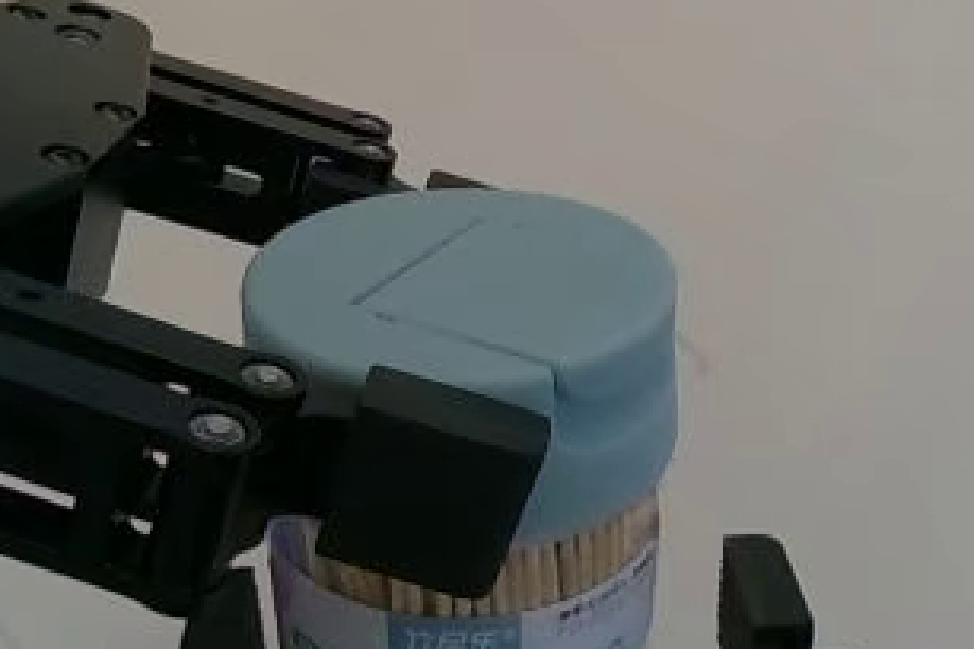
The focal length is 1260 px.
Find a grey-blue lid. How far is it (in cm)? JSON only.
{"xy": [526, 300], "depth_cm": 12.3}
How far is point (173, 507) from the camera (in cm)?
10.5
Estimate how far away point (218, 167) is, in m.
0.18
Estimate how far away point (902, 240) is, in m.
0.46
